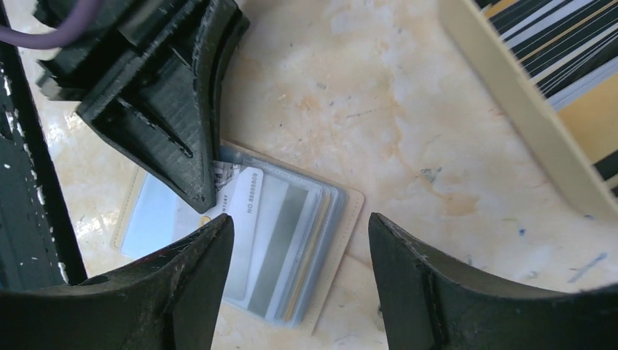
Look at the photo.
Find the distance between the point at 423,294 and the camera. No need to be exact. 8 centimetres
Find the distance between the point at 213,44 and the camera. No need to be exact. 17 centimetres
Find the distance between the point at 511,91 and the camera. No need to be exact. 16 centimetres
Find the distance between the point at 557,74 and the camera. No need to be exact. 15 centimetres
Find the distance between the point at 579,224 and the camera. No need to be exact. 18 centimetres
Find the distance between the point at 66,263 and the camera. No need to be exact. 25 centimetres
